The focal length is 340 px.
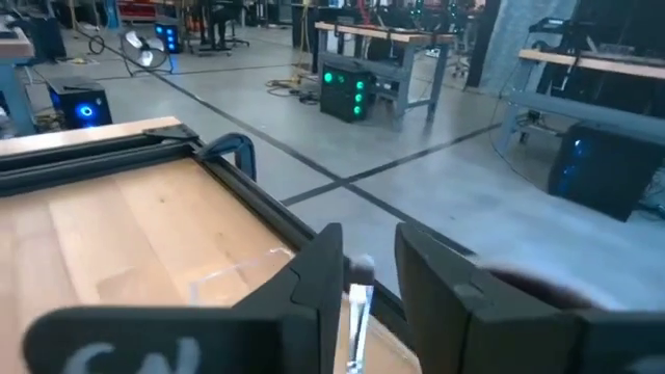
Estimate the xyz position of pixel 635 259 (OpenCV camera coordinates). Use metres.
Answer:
(1.559, 0.373, 1.720)

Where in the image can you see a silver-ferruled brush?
[360, 304]

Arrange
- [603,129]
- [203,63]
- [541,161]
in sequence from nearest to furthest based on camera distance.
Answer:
1. [603,129]
2. [541,161]
3. [203,63]

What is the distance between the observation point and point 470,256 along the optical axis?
5.278 feet

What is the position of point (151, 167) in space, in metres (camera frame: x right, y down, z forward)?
(-0.261, -0.027, 0.483)

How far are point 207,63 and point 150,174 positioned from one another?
14.710 feet

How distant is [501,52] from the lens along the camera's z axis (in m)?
4.027

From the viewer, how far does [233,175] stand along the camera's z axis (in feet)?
1.447

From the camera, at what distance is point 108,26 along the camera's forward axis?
15.279 feet

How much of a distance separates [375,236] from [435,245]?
1.597 metres

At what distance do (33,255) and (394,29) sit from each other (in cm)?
310.0

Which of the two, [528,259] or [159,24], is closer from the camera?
[528,259]

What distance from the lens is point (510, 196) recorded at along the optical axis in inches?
85.79

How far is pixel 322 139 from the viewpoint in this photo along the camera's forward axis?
2.757m

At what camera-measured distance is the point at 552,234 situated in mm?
1848

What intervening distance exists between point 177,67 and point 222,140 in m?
4.436

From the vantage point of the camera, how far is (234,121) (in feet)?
9.486

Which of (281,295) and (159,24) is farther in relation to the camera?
(159,24)
